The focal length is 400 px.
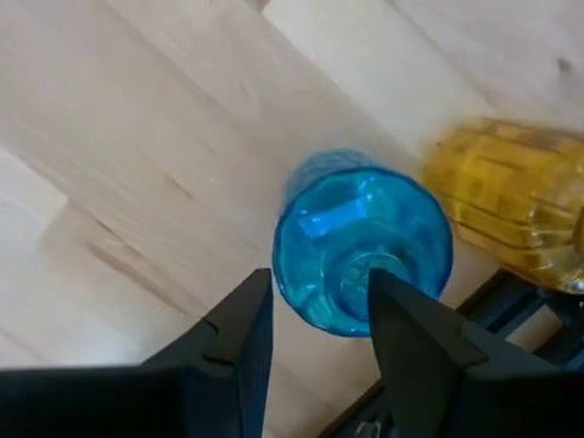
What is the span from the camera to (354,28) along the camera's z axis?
7.61 inches

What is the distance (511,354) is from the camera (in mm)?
64

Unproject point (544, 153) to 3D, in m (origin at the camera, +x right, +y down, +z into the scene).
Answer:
(0.086, -0.022, 0.135)

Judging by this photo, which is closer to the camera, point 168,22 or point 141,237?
point 168,22

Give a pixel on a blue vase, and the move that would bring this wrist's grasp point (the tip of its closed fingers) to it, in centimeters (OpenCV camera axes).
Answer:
(358, 258), offset (0.9, -0.8, 0.6)

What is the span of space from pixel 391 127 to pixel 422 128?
16 mm

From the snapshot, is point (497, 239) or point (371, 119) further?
point (371, 119)

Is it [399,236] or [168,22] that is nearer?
[399,236]

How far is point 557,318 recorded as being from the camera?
20.3 centimetres

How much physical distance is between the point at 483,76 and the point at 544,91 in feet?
0.101

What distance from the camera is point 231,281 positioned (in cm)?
22.8

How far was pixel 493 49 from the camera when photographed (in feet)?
0.627

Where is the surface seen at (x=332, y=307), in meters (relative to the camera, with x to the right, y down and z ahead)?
(0.012, 0.026, 0.116)

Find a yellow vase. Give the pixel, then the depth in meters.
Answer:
[545, 219], 0.127 meters

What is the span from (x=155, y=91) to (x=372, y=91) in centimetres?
11.2

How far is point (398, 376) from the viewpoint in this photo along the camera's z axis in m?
0.094

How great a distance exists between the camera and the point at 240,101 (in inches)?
8.07

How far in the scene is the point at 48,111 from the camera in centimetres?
21.3
